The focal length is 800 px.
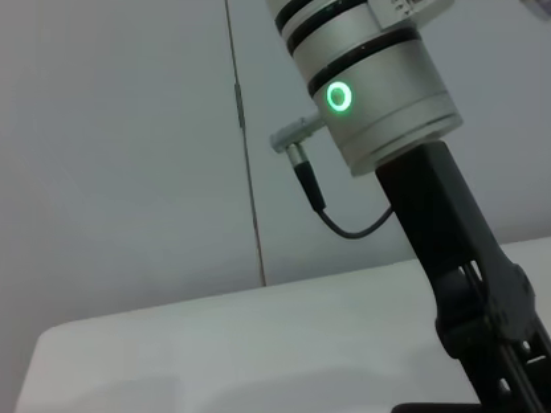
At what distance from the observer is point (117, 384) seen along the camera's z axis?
0.646 m

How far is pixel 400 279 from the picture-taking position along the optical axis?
0.814m

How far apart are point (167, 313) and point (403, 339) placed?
24.1cm

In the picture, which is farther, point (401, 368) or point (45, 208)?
point (45, 208)

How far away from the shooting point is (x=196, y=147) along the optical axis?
0.797m

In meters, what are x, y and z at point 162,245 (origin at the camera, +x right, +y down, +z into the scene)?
(-0.116, 0.040, 0.818)

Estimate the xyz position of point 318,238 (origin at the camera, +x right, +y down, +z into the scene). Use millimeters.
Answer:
(45, 34, 845)

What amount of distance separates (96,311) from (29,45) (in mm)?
272

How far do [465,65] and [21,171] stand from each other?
45.3 cm

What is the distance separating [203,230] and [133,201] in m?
0.077

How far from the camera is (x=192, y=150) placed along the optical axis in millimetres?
797

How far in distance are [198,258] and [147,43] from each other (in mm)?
224

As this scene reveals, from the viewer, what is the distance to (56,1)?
74.0cm

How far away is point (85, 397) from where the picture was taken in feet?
2.066

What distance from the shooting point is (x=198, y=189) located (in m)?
0.809

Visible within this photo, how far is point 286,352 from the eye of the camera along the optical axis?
67.5 cm

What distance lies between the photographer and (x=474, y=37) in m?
0.811

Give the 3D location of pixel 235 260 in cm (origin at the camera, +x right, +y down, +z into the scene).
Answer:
(-4.2, 5.6, 83.6)

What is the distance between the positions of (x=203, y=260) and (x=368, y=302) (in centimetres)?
17.9

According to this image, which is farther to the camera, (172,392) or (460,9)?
(460,9)

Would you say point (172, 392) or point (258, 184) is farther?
point (258, 184)
